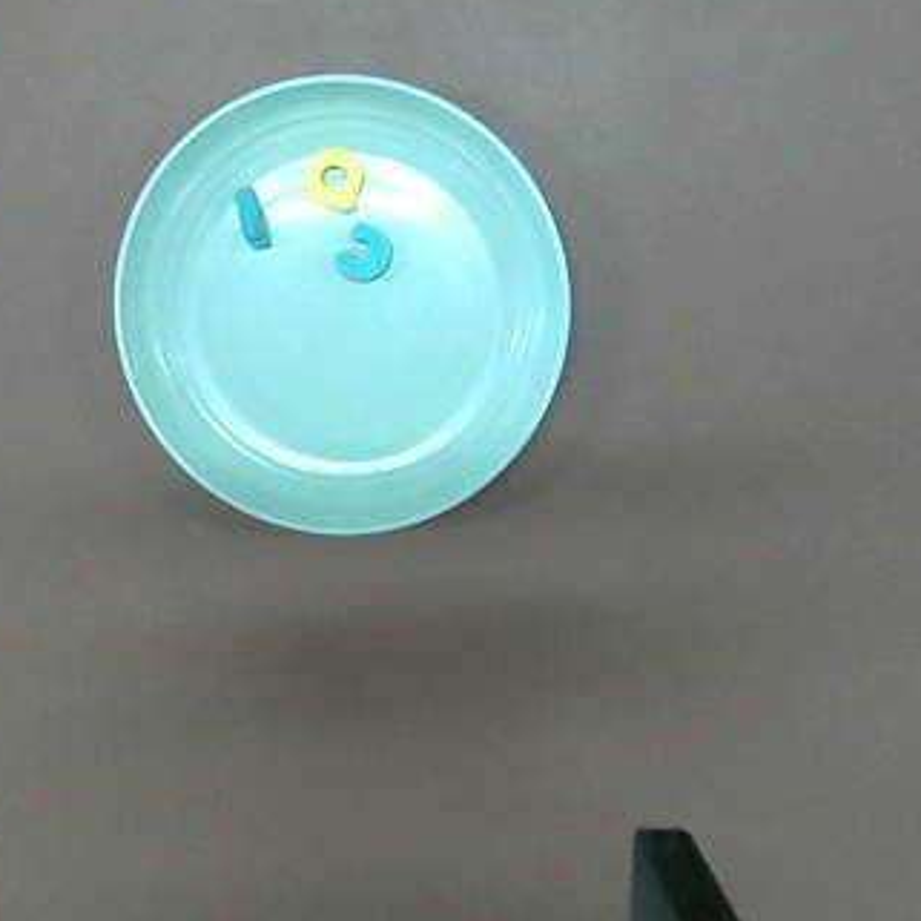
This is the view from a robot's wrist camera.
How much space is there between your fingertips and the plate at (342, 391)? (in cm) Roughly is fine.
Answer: 35
